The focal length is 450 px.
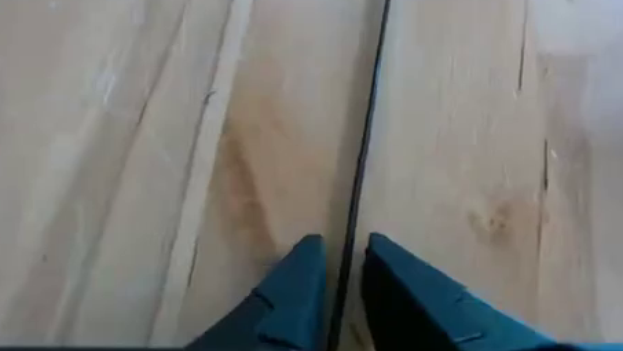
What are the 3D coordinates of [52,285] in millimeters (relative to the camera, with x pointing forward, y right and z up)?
(103, -60, -26)

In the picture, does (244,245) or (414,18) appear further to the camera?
(414,18)

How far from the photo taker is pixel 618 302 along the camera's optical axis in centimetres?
10.6

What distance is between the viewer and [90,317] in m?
0.101

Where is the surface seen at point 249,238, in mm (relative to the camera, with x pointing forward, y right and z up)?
(105, -14, -15)

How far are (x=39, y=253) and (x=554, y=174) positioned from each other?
13.0cm

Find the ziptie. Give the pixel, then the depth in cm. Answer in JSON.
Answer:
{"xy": [366, 114], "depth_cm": 11.9}

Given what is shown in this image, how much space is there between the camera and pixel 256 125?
0.374ft

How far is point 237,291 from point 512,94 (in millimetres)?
91

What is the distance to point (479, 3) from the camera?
0.135 meters

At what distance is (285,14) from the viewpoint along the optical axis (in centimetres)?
12.6

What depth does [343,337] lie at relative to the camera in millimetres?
99

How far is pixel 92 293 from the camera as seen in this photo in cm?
10.3

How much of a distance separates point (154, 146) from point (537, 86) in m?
0.105

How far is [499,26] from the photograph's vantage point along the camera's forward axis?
0.434 ft

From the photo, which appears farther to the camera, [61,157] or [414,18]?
[414,18]

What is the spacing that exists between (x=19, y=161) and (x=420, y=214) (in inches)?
3.85
